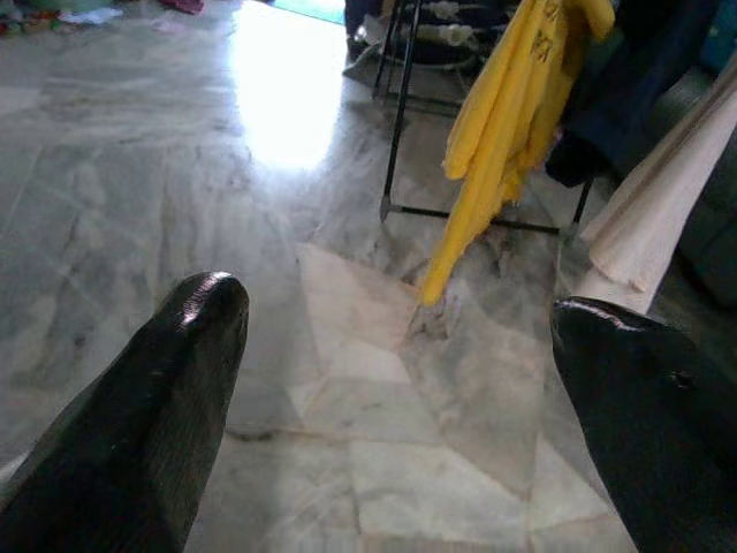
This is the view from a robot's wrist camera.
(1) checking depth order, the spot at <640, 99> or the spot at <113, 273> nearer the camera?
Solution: the spot at <640, 99>
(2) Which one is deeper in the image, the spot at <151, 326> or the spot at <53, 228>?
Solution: the spot at <53, 228>
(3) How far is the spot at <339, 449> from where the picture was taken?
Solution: 80.5 centimetres
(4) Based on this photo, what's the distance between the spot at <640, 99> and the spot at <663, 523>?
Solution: 63.5 centimetres
